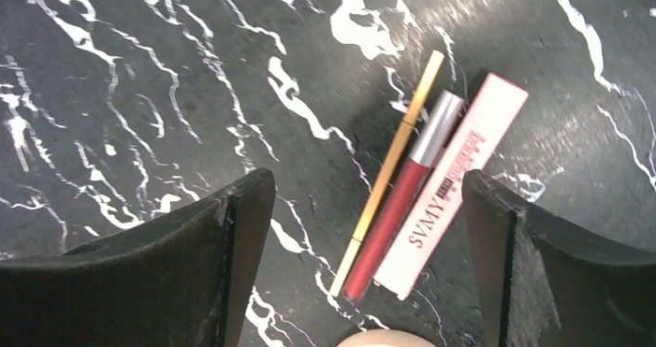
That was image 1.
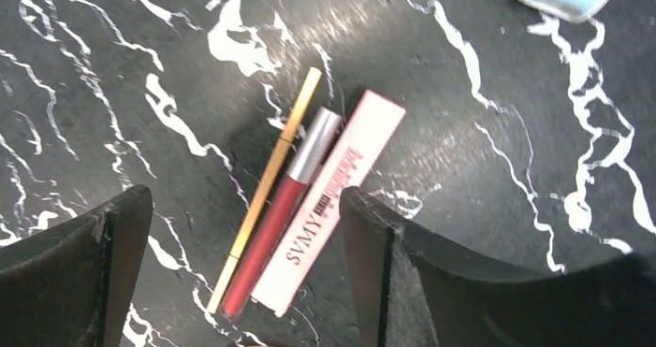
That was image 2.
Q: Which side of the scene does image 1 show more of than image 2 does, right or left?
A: left
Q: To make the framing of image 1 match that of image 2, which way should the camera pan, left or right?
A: right
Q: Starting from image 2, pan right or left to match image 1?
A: left
